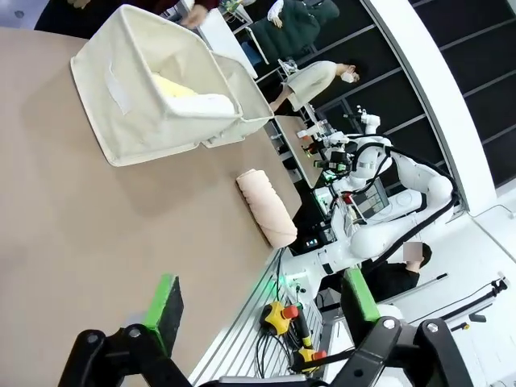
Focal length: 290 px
In the real world, the longest dimension of the cream-pink towel roll is about 8.3in.
The cream-pink towel roll is approximately 3.2in in width.
Comparing the pale yellow towel and the cream-pink towel roll, the smaller distance from the camera belongs to the pale yellow towel.
